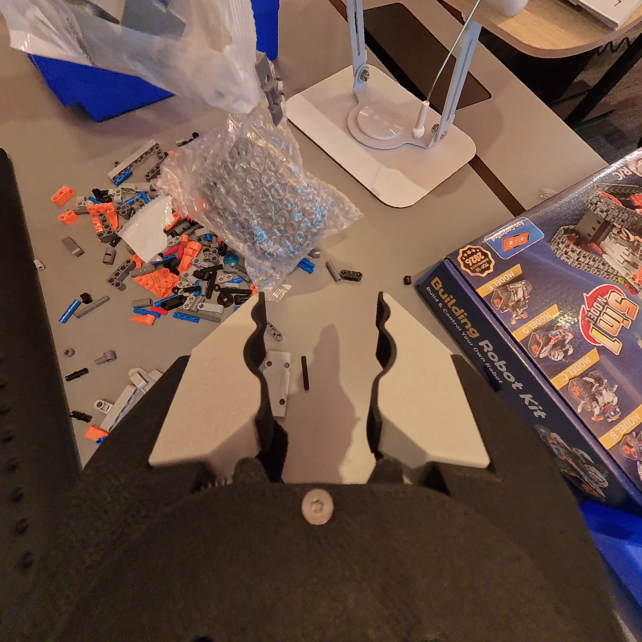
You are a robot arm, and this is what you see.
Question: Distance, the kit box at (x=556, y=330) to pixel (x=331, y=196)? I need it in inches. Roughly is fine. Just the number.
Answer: 8

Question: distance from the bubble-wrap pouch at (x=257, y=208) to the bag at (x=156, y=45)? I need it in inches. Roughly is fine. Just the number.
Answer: 5

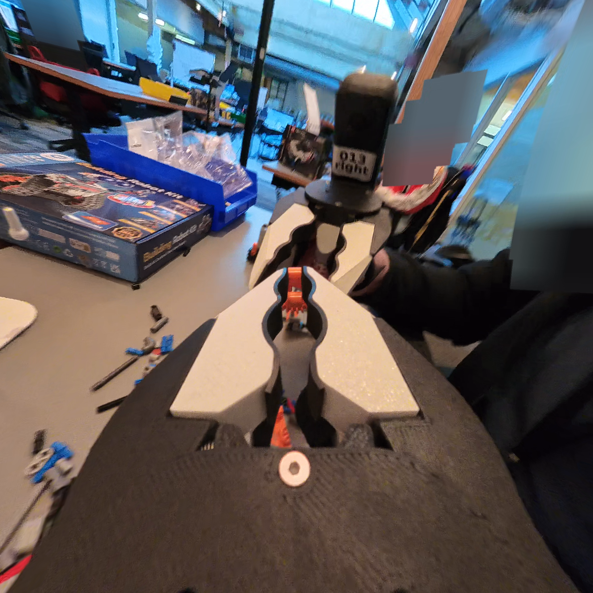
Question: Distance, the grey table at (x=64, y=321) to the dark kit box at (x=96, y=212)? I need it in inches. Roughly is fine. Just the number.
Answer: 6

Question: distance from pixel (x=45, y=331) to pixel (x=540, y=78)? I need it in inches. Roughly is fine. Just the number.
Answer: 187

